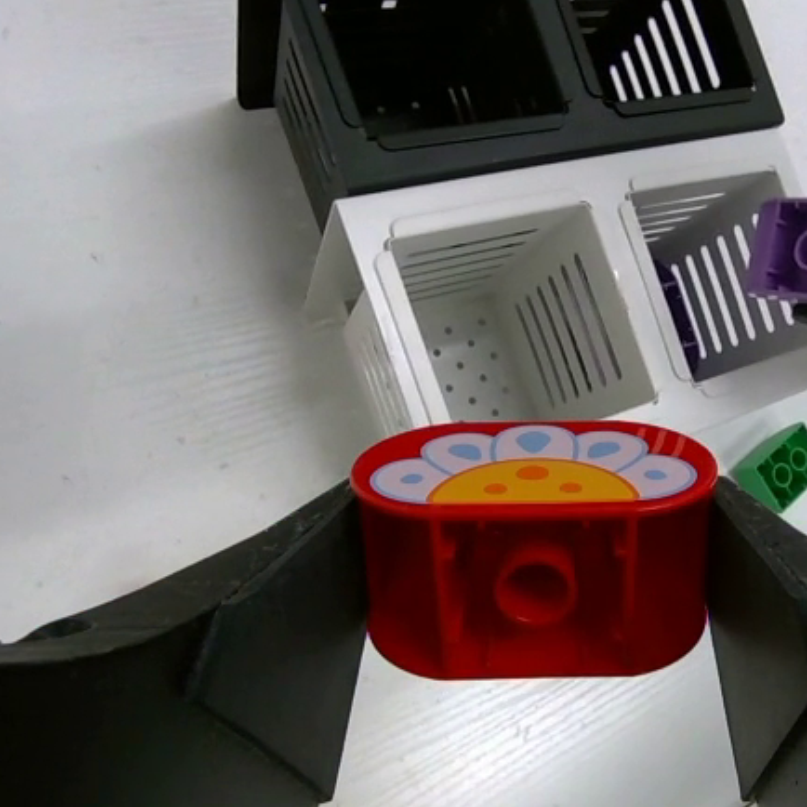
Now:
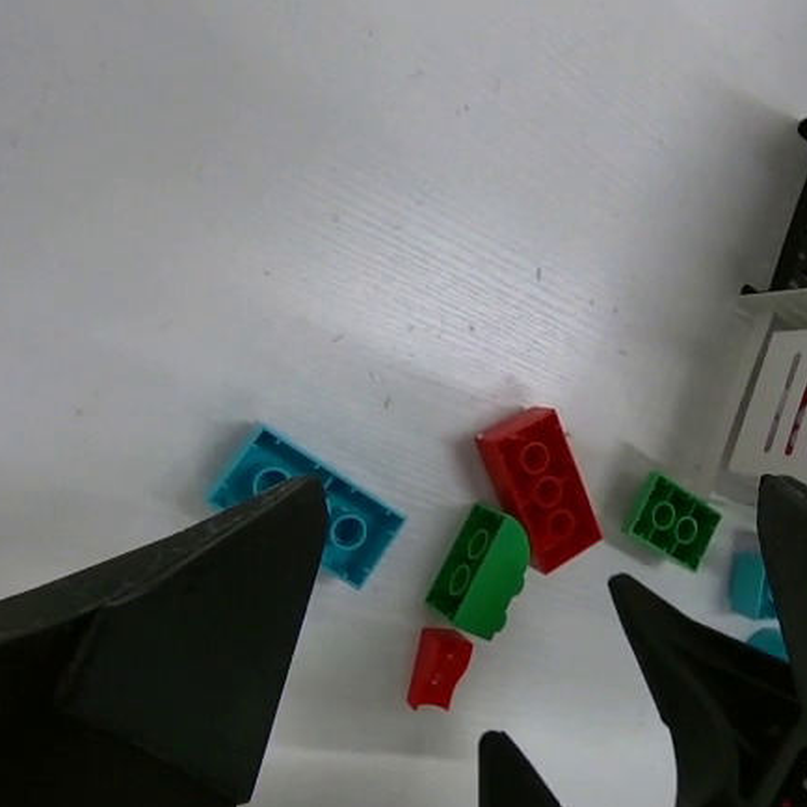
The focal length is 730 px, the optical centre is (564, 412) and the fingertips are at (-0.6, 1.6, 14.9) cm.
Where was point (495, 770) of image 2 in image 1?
out of view
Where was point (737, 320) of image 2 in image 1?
[324, 332]
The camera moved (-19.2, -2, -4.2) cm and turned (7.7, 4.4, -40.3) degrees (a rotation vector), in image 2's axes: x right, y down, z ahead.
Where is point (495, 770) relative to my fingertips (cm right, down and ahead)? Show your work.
In image 1: out of view, so can't triangulate
Depth by eye ≈ 27.0 cm
Right of the camera ≈ -2.6 cm
Down from the camera ≈ 13.4 cm
Offset = (right, down, depth) - fingertips = (-2.6, 13.4, 27.0) - (-0.6, 1.6, 14.9) = (-2.0, 11.8, 12.1) cm
If I closed now, would that point be between the fingertips? no
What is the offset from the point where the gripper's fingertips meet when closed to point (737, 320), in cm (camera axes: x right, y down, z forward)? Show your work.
In image 1: (324, 332)
Lens distortion: small
Corrected for the turn = (324, 332) rotated by (-7.7, -4.4, 40.3) degrees = (348, 266)
Disparity in x = 348 - 737 = -389 px
Pixels from centre = 348 - 564 = -216 px
Depth = (focal length · move right - pixels from centre · move ahead) / disparity = (730 · (-19.2) - (-216) · (-4.2)) / (-389) = (-14016 - 907.2) / (-389) = -14923.2 / (-389) = 38.4 cm
Right of the camera = (x - centre x) · depth / focal length = (737 - 564) · 38.4 / 730 = 9.1 cm
Down from the camera = (y - centre y) · depth / focal length = (320 - 412) · 38.4 / 730 = -4.8 cm
Offset = (right, down, depth) - fingertips = (9.1, -4.8, 38.4) - (-0.6, 1.6, 14.9) = (9.7, -6.4, 23.5) cm
If I closed now, would that point be between the fingertips? no
